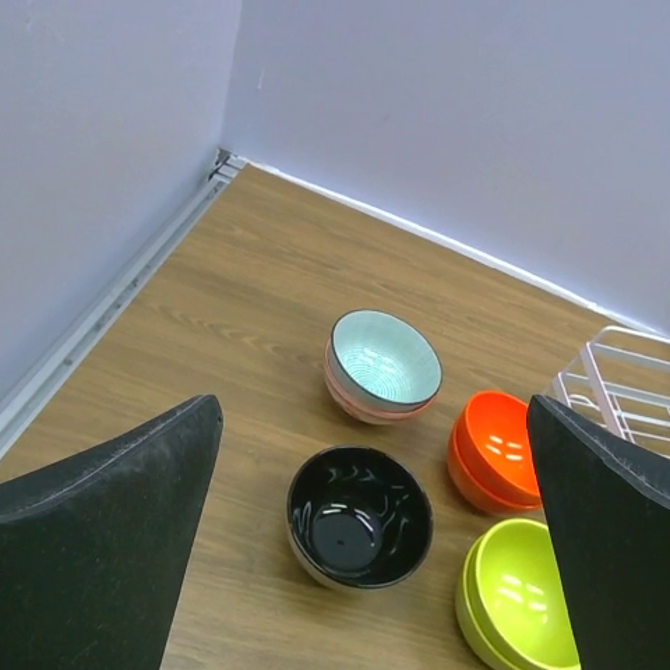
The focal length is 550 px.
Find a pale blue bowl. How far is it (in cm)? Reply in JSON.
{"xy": [384, 363], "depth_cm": 53.8}
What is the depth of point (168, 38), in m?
0.512
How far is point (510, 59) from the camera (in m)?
0.665
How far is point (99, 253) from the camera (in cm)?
53.2
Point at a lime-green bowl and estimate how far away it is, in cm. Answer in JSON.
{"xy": [514, 586], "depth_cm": 44.0}
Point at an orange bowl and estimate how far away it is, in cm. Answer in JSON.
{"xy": [493, 433], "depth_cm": 51.4}
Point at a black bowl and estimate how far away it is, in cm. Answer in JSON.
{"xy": [359, 512], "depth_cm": 44.8}
